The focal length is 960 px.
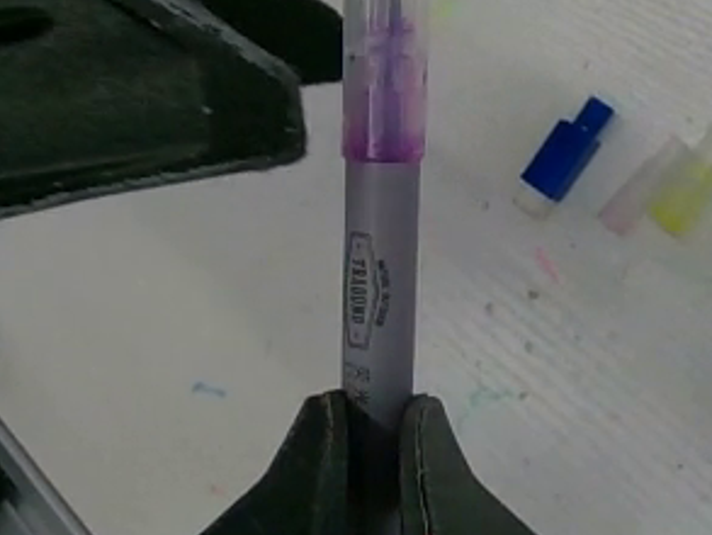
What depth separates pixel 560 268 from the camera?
297mm

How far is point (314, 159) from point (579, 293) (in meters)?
0.110

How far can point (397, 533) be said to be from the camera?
0.449 feet

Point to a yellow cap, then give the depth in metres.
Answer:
[701,171], 0.277 metres

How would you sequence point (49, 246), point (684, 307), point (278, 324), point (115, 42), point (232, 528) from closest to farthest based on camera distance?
point (232, 528)
point (115, 42)
point (684, 307)
point (278, 324)
point (49, 246)

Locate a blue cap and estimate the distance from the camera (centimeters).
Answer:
(564, 149), 28.7 centimeters

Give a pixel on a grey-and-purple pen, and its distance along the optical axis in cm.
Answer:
(382, 229), 13.5 cm

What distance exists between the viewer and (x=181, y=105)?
0.123 meters

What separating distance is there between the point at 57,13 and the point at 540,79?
0.212 meters

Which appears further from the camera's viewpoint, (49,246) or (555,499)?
(49,246)

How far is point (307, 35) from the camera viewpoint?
18.3cm

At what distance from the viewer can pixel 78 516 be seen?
0.394 meters

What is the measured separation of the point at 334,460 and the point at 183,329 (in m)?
0.267

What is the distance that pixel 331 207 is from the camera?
0.342 meters

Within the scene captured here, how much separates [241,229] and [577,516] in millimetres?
159

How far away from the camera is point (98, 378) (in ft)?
1.292

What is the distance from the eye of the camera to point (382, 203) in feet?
0.439

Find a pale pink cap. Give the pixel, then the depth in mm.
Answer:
(645, 190), 286 mm

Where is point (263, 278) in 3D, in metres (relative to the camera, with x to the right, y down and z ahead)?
(-0.034, 0.004, 0.355)

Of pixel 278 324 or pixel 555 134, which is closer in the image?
pixel 555 134

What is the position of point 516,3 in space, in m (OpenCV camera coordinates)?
(0.053, -0.087, 0.311)
